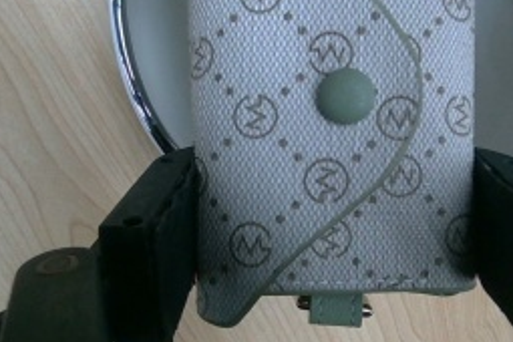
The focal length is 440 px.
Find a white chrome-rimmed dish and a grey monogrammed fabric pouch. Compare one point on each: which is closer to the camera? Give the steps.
White chrome-rimmed dish: at (131, 59), depth ~ 11.0 cm
Grey monogrammed fabric pouch: at (332, 99), depth ~ 7.6 cm
Depths: 7.6 < 11.0
Answer: grey monogrammed fabric pouch
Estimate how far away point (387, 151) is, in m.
0.078
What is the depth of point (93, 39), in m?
0.168
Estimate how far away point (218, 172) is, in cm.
8.0
